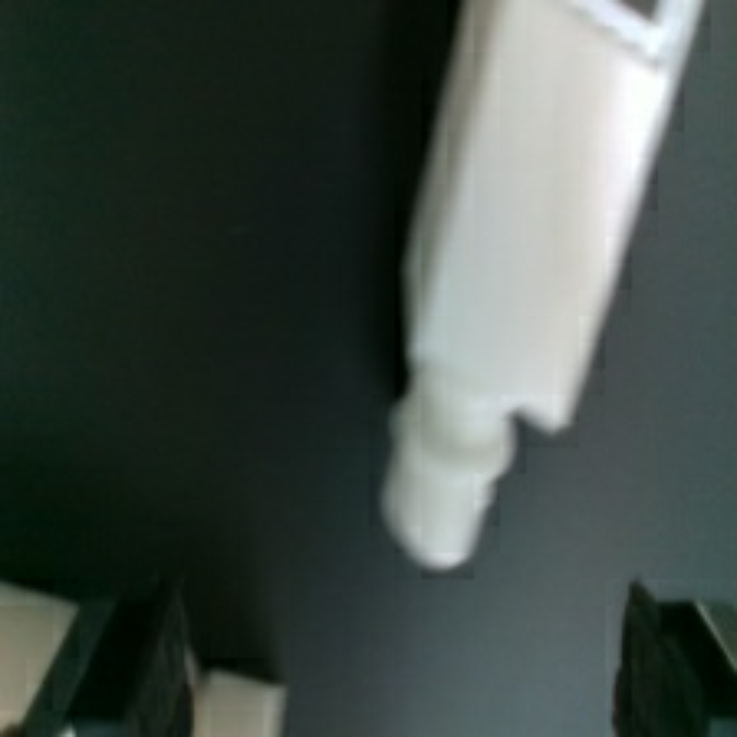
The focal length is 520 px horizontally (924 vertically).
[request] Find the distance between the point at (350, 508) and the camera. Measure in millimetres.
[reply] 139 mm
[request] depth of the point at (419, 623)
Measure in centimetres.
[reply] 14.8 cm
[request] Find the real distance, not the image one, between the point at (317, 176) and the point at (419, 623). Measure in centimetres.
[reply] 7.6 cm
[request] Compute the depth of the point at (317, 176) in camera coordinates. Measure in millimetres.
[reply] 120 mm
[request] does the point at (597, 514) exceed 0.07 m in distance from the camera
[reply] Yes
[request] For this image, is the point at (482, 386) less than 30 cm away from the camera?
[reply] Yes
